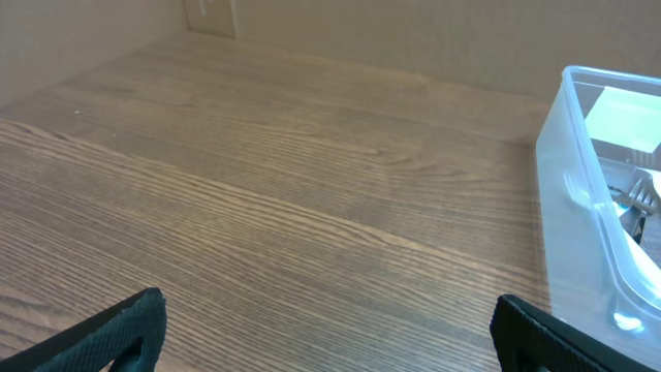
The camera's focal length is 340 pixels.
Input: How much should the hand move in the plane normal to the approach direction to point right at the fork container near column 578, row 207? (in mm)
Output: right 181 mm; down 48 mm
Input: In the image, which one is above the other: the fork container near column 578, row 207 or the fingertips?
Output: the fork container near column 578, row 207
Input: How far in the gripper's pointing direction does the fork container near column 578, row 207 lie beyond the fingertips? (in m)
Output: 0.142 m
